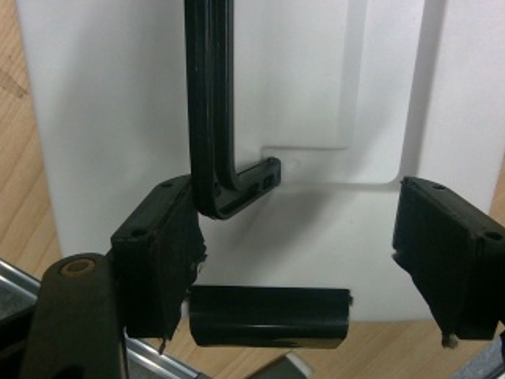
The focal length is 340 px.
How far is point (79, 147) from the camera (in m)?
0.130
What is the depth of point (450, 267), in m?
0.076
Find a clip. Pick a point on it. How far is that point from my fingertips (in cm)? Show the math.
Where the fingertips would meet: at (296, 212), depth ~ 11.4 cm
Clip: at (267, 315), depth ~ 14.5 cm
Forward = object depth - fingertip depth = 14.5 - 11.4 = 3.1 cm
Right of the fingertips ~ -0.9 cm
Down from the fingertips ~ 4.6 cm
Straight-line distance = sqrt(forward**2 + right**2 + down**2) = sqrt(3.1**2 + (-0.9)**2 + 4.6**2) = 5.6 cm
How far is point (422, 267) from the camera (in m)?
0.088
